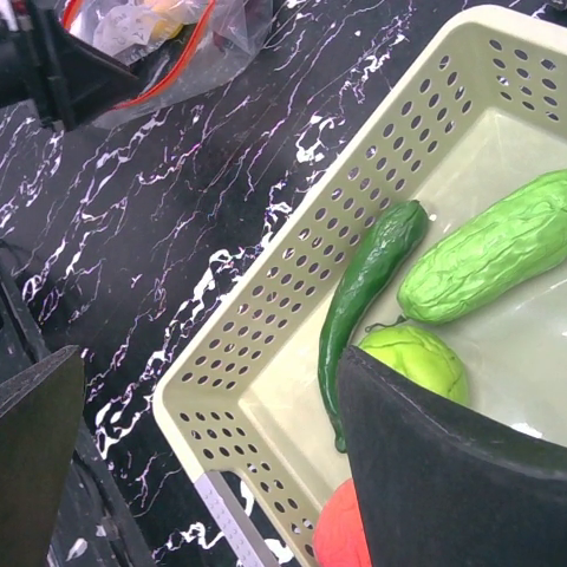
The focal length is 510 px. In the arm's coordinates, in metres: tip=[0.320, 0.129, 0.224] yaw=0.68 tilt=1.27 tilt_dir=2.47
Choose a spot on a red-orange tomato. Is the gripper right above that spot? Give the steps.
Red-orange tomato: at (338, 536)
Spot straight below the gripper: (411, 408)
Offset right in the picture ≈ -0.029 m
Offset up in the picture ≈ -0.066 m
Picture right, in the arm's axes = (cos(yaw), sin(yaw)) = (cos(0.68), sin(0.68)) = (0.778, 0.629)
Picture up, in the arm's axes = (-sin(yaw), cos(yaw)) = (-0.629, 0.778)
Move = offset right · picture right + offset up · picture up = -0.029 · (0.778, 0.629) + (-0.066) · (-0.629, 0.778) = (0.019, -0.070) m
Target = tip + move = (0.320, 0.129) + (0.019, -0.070) = (0.339, 0.059) m
Length of the move = √(0.019² + (-0.070)²) = 0.073 m
Lined up (within 0.02 m)? 0.073 ≥ 0.02, so no
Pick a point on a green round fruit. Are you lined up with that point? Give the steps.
Green round fruit: at (404, 347)
Spot straight below the gripper: (411, 408)
Offset right in the picture ≈ 0.017 m
Offset up in the picture ≈ 0.025 m
Picture right, in the arm's axes = (cos(yaw), sin(yaw)) = (cos(0.68), sin(0.68)) = (0.778, 0.629)
Picture up, in the arm's axes = (-sin(yaw), cos(yaw)) = (-0.629, 0.778)
Move = offset right · picture right + offset up · picture up = 0.017 · (0.778, 0.629) + 0.025 · (-0.629, 0.778) = (-0.002, 0.030) m
Target = tip + move = (0.320, 0.129) + (-0.002, 0.030) = (0.318, 0.159) m
Length of the move = √((-0.002)² + 0.030²) = 0.030 m
Lined up (within 0.02 m)? 0.030 ≥ 0.02, so no
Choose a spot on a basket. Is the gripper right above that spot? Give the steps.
Basket: at (488, 121)
Spot straight below the gripper: (411, 408)
Offset right in the picture ≈ 0.074 m
Offset up in the picture ≈ 0.172 m
Picture right, in the arm's axes = (cos(yaw), sin(yaw)) = (cos(0.68), sin(0.68)) = (0.778, 0.629)
Picture up, in the arm's axes = (-sin(yaw), cos(yaw)) = (-0.629, 0.778)
Move = offset right · picture right + offset up · picture up = 0.074 · (0.778, 0.629) + 0.172 · (-0.629, 0.778) = (-0.051, 0.180) m
Target = tip + move = (0.320, 0.129) + (-0.051, 0.180) = (0.269, 0.309) m
Length of the move = √((-0.051)² + 0.180²) = 0.187 m
Lined up (within 0.02 m)? 0.187 ≥ 0.02, so no
